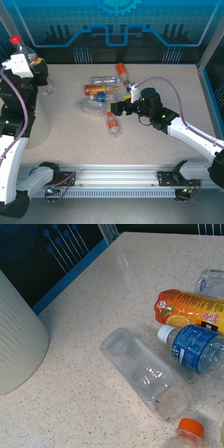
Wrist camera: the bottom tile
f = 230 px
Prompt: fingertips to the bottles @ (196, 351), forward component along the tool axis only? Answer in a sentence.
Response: Ignoring sideways offset, the bottles @ (196, 351) is ahead of the fingertips along the approach axis by 8.1 inches.

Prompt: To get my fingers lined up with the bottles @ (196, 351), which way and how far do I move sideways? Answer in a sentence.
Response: The TCP must translate sideways to align with the bottles @ (196, 351), by 4.9 inches to the right.

